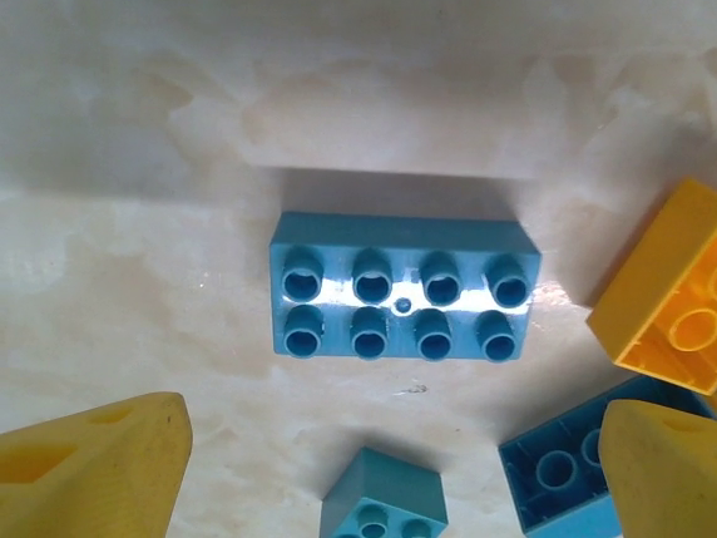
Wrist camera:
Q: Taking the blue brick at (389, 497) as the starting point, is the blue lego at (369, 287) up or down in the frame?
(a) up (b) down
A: a
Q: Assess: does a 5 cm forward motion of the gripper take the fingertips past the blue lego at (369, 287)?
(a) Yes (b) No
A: a
